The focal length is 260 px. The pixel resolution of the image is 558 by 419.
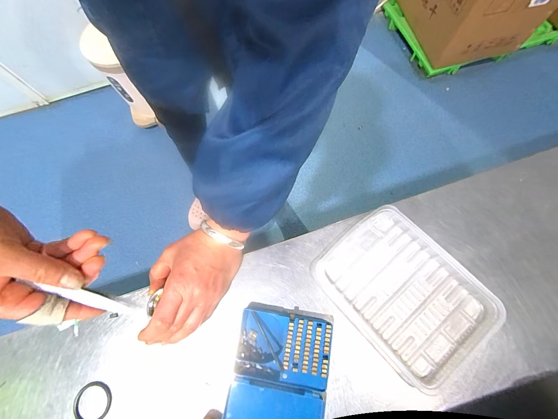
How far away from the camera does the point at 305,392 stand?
0.930ft

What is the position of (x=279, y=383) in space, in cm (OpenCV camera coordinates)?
(0.1, 19.2, 28.5)

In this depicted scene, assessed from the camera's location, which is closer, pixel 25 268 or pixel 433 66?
pixel 25 268

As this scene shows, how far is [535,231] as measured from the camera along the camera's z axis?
346 millimetres

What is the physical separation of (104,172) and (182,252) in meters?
1.17

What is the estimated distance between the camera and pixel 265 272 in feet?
1.11

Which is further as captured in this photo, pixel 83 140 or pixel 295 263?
pixel 83 140

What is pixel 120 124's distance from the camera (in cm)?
127.5

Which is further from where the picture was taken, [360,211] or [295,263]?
[360,211]

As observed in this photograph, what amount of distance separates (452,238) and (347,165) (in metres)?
0.88

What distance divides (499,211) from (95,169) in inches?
57.39

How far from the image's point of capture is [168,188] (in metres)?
1.17

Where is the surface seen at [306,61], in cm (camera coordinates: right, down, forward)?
(1.8, -9.9, 17.2)

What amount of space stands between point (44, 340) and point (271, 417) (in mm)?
293

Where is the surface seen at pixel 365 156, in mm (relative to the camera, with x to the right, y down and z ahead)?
(401, -244, 1196)

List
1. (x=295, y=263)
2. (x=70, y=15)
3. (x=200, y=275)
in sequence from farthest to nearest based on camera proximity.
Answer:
(x=70, y=15)
(x=295, y=263)
(x=200, y=275)

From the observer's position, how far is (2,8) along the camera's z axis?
1.02m

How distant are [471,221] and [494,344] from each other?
15.3 centimetres

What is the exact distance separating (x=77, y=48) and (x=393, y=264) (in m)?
1.59

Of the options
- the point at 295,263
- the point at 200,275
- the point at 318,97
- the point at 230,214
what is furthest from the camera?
the point at 295,263

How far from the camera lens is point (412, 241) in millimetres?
339

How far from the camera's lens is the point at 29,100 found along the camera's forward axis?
1.21 metres

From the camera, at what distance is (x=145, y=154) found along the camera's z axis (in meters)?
1.21
